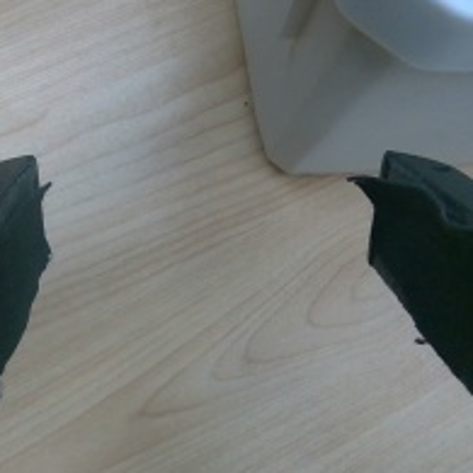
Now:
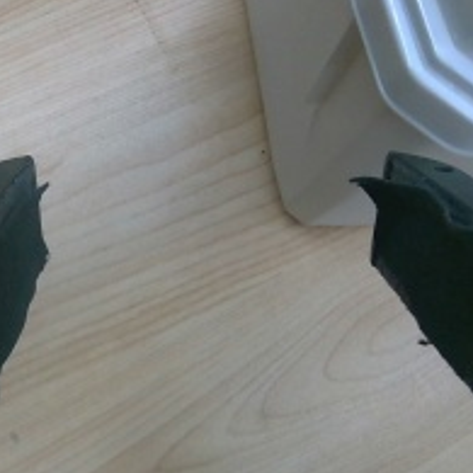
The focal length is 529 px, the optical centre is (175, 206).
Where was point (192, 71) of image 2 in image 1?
[175, 25]
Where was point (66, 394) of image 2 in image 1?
[51, 341]
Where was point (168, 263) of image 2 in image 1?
[152, 212]
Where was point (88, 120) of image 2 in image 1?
[71, 73]
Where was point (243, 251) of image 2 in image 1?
[227, 200]
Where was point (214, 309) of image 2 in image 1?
[198, 257]
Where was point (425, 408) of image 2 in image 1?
[409, 353]
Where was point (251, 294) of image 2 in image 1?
[234, 243]
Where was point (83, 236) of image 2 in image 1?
[67, 187]
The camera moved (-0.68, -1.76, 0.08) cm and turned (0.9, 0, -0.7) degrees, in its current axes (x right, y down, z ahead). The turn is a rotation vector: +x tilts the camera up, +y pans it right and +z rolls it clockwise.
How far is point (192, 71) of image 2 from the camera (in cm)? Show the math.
In image 1: (175, 25)
Lens distortion: small
Corrected for the turn = (175, 25) rotated by (-0.9, 0, 0.7) degrees = (177, 34)
Parallax in y = 34 - 71 = -37 px
Pixels from centre = 34 - 206 = -172 px
Depth = (focal length · move down - pixels from centre · move ahead) / parallax = (529 · (-1.76) - (-172) · 0.08) / (-37) = (-931.04 - (-13.76)) / (-37) = -917.28 / (-37) = 24.8 cm
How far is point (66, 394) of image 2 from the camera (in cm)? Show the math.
In image 1: (51, 341)
Lens distortion: small
Corrected for the turn = (51, 341) rotated by (-0.9, 0, 0.7) degrees = (49, 348)
Parallax in y = 348 - 394 = -46 px
Pixels from centre = 348 - 206 = 142 px
Depth = (focal length · move down - pixels from centre · move ahead) / parallax = (529 · (-1.76) - 142 · 0.08) / (-46) = (-931.04 - 11.36) / (-46) = -942.4 / (-46) = 20.5 cm
